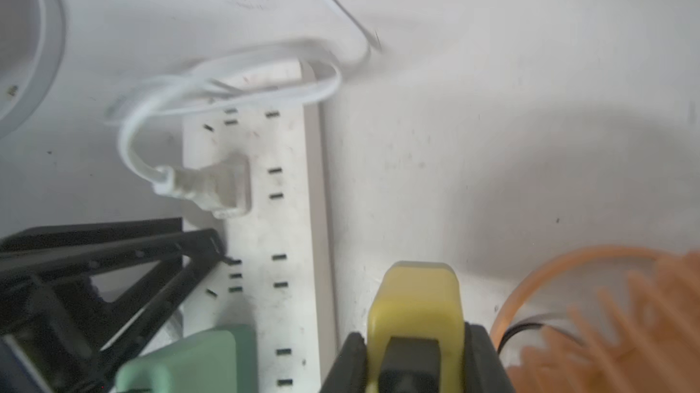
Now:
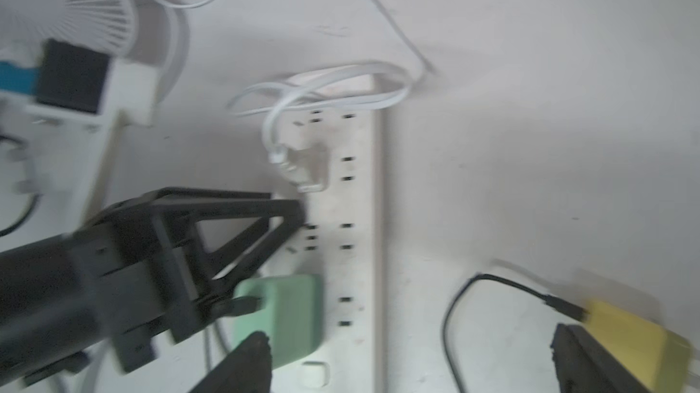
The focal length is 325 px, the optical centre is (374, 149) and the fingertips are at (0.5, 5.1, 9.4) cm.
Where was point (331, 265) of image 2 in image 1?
[263, 310]
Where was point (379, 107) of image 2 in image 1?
[310, 100]
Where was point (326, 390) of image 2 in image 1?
out of view
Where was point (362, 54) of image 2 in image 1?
[292, 30]
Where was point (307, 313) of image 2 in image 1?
[231, 381]
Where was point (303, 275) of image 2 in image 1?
[223, 330]
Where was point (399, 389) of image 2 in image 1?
out of view
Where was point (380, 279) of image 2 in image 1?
[328, 316]
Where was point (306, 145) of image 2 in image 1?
[218, 157]
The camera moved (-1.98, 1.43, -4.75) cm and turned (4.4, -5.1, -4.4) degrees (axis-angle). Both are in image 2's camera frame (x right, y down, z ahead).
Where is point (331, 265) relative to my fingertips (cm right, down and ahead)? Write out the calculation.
Match in image 1: (263, 310)
Lens distortion: small
With the camera's turn undone = (263, 310) rotated by (-4.4, 5.1, 4.4) degrees = (278, 329)
Shift in y = 329 - 265 = 64 px
Pixels from centre = 329 - 149 = 180 px
Depth = (focal length * move down - pixels from centre * move ahead) / shift = (325 * 1.43 - 180 * (-4.75)) / 64 = (464.75 - (-855)) / 64 = 1319.75 / 64 = 20.6 cm
Right of the camera: about -2.8 cm
Down from the camera: about 6.9 cm
Offset = (right, down, depth) - fingertips = (-2.8, 6.9, 20.6) - (0.5, 5.1, 9.4) = (-3.3, 1.8, 11.2) cm
Between the fingers? no
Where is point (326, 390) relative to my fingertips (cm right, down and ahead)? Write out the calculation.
Match in image 1: out of view, so can't triangulate
Estimated depth: about 19.5 cm
Right of the camera: about -3.0 cm
Down from the camera: about 13.5 cm
Offset = (right, down, depth) - fingertips = (-3.0, 13.5, 19.5) - (0.5, 5.1, 9.4) = (-3.5, 8.4, 10.1) cm
Between the fingers? no
